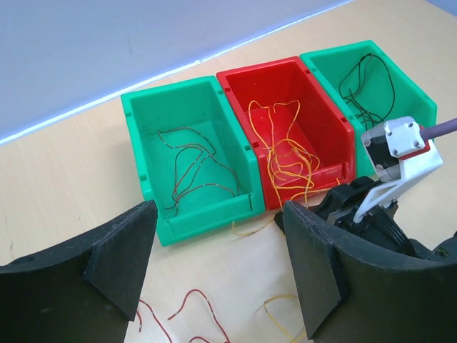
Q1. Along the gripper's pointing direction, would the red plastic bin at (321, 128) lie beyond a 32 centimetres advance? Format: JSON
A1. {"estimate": false}

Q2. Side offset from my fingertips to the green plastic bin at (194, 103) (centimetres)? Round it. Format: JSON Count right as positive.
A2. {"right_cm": -4}

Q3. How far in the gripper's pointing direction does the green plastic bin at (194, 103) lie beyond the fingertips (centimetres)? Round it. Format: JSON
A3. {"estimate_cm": 22}

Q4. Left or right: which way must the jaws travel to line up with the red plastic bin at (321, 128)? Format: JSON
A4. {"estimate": "right"}

